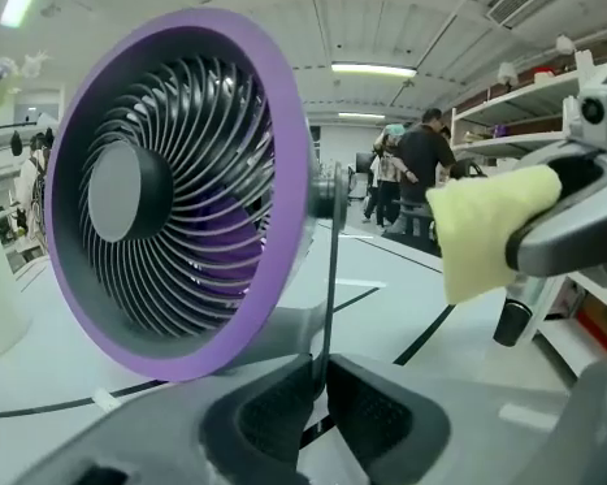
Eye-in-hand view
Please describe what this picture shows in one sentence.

A purple-rimmed fan stands on a white table before a dark gripper, while another gripper at the right holds a pale yellow cloth and several people stand in the background of a room lined with shelves.

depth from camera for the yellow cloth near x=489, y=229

In this image, the depth of the yellow cloth near x=489, y=229 is roughly 6.7cm.

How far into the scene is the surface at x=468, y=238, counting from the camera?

The estimated depth of the surface at x=468, y=238 from the camera is 7.2cm.

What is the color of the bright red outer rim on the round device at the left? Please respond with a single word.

Purple

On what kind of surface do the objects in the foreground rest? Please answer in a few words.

A white tabletop with dark lines.

